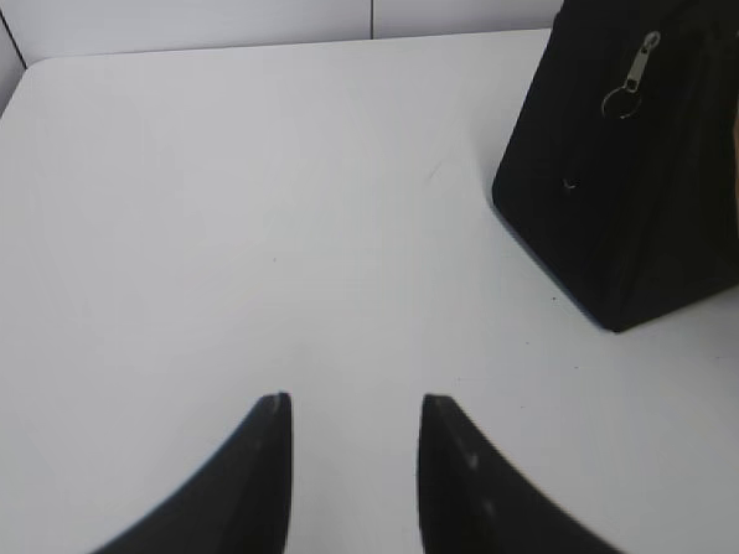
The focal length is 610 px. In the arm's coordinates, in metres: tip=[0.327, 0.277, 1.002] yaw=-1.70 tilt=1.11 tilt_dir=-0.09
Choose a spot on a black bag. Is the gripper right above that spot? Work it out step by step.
Black bag: pixel (614, 174)
Where the gripper would land: below the image
Error right in the image ≈ 0.150 m
Error up in the image ≈ 0.244 m
Image right, in the arm's axes = (cos(yaw), sin(yaw)) = (cos(-1.70), sin(-1.70)) = (-0.129, -0.992)
Image up, in the arm's axes = (-sin(yaw), cos(yaw)) = (0.992, -0.129)
Move = error right × image right + error up × image up = 0.150 × (-0.129, -0.992) + 0.244 × (0.992, -0.129) = (0.223, -0.180) m
New position = tip + move = (0.327, 0.277) + (0.223, -0.180) = (0.550, 0.097) m
Distance to move = √(0.223² + (-0.180)²) = 0.287 m
Lined up (within 0.02 m)? 0.287 ≥ 0.02, so no
